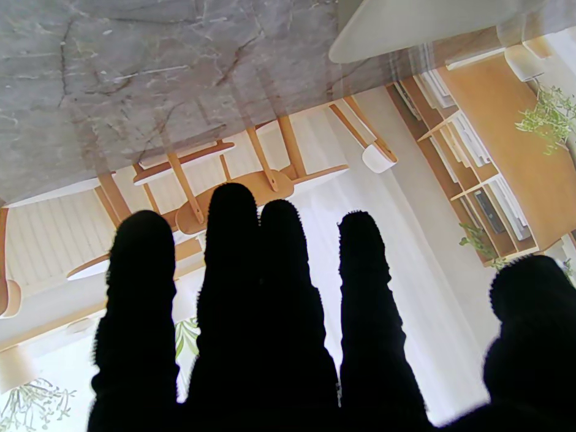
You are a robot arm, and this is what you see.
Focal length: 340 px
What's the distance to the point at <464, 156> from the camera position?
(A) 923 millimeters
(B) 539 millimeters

(B) 539 millimeters

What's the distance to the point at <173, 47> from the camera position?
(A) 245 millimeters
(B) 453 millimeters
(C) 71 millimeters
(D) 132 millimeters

(A) 245 millimeters

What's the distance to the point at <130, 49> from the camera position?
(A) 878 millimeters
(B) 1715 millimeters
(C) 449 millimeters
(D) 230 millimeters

(D) 230 millimeters

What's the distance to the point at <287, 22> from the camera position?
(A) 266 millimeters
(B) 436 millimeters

(A) 266 millimeters

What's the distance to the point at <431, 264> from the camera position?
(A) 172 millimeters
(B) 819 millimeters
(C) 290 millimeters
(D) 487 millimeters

(D) 487 millimeters

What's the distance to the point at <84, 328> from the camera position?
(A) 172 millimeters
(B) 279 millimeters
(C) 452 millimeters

(C) 452 millimeters

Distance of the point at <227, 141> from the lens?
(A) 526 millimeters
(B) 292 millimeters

(A) 526 millimeters

